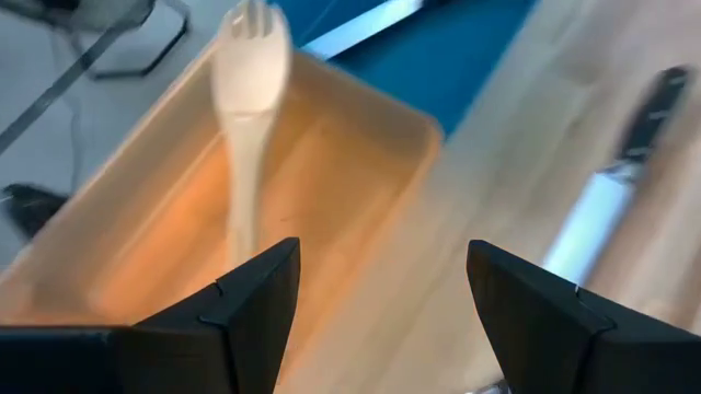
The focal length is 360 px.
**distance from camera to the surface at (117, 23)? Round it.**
1.26 m

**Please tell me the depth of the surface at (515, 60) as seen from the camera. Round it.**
0.31 m

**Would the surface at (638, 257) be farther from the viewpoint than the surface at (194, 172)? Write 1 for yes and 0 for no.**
0

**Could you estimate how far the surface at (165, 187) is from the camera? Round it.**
0.30 m

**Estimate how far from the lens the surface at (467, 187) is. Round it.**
0.28 m

